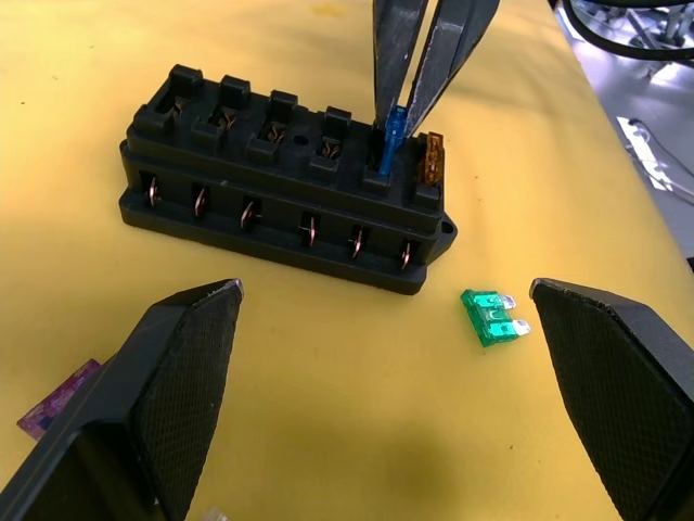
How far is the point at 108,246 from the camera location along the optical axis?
0.121 metres

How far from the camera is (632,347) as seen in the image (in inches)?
2.63

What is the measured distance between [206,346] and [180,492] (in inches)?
0.95

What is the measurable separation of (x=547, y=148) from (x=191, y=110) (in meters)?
0.159

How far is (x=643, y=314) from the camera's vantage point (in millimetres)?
72

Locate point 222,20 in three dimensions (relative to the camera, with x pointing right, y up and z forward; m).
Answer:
(-0.063, 0.117, 0.210)

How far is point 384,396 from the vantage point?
0.354ft

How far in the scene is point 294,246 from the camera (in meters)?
0.127

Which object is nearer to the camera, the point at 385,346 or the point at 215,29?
the point at 385,346

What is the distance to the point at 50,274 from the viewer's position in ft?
0.365

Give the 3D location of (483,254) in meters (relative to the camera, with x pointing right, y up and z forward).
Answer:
(0.047, 0.000, 0.147)

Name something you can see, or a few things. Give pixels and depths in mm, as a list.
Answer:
- amber-brown fuse [435,159]: 126 mm

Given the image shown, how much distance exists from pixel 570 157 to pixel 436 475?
0.164 metres

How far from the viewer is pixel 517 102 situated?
22.1cm

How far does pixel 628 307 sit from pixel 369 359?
0.204 feet

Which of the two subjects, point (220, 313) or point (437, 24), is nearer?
point (220, 313)

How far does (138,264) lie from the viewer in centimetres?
12.0

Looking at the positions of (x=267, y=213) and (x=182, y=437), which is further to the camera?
(x=267, y=213)
